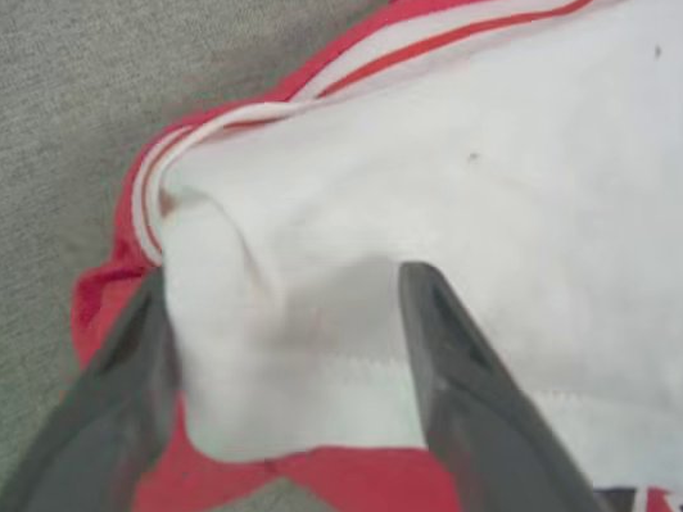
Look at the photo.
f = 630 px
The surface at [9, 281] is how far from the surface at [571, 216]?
I'd say 13.2 centimeters.
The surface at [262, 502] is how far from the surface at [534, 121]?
I'd say 11.3 centimeters.
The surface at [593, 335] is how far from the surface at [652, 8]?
I'd say 7.3 centimeters.
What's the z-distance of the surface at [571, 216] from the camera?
I'd say 12.5 centimeters.
